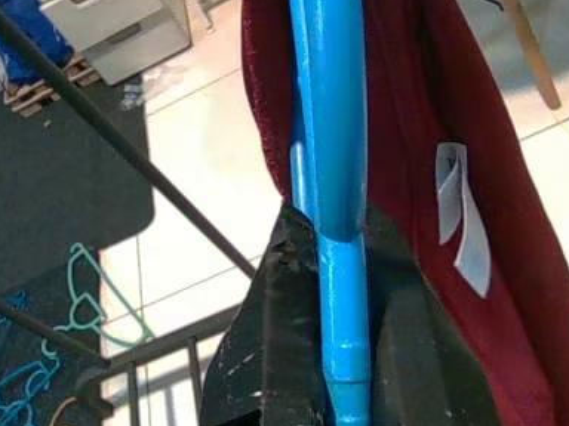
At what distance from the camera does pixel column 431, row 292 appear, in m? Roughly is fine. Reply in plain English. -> Depth: 0.08 m.
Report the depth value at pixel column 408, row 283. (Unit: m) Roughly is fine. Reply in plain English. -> I'd estimate 0.08 m.
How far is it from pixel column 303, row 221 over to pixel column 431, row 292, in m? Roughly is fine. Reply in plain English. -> Straight line: 0.02 m.
